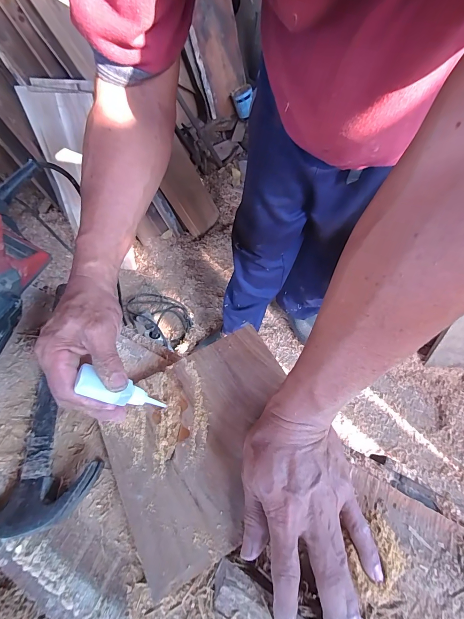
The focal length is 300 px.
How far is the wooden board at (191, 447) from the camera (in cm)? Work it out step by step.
Edges: (110, 465), (284, 377)
Real size ≈ 19.8 cm
Apparent size = √((284 − 110)² + (465 − 377)²) = 195 px
Distance = focal length × real size ÷ apparent size = 300 × 19.8 ÷ 195 = 30.5 cm
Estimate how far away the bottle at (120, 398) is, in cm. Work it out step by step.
Edges: (76, 377), (166, 407)
Real size ≈ 9.1 cm
Apparent size = √((166 − 76)² + (407 − 377)²) = 95 px
Distance = focal length × real size ÷ apparent size = 300 × 9.1 ÷ 95 = 28.7 cm
